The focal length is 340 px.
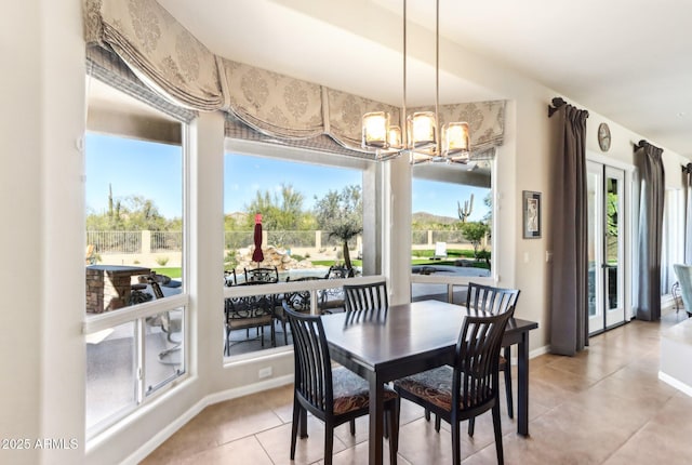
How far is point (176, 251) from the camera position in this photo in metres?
2.64

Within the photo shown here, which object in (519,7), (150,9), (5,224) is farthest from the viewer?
(519,7)

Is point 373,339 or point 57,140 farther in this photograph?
point 373,339

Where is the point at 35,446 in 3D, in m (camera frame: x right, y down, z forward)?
(-1.37, 0.94, 1.49)

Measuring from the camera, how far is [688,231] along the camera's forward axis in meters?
6.98

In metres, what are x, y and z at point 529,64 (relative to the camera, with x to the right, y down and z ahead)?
(1.89, -1.74, 3.48)

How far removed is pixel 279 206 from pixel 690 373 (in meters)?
4.05

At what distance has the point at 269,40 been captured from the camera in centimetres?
250

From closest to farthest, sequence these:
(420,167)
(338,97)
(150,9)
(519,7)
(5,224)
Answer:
(5,224), (150,9), (519,7), (338,97), (420,167)

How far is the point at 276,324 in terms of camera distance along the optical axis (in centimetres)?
329

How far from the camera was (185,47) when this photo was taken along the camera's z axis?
7.63 ft

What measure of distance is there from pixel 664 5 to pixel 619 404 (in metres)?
3.13

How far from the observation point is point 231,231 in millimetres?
3035

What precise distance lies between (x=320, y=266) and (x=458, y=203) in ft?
5.92

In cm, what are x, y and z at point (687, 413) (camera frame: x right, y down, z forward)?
(269, 143, 266)

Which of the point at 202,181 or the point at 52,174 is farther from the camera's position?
the point at 202,181

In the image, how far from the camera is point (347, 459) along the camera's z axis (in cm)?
211

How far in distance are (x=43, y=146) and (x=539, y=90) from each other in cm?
453

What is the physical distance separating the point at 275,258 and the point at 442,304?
1621 mm

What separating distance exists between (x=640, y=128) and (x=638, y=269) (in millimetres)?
2296

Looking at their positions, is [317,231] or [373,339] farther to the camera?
[317,231]

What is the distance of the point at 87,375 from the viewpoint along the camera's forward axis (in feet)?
6.36

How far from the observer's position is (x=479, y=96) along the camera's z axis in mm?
3553
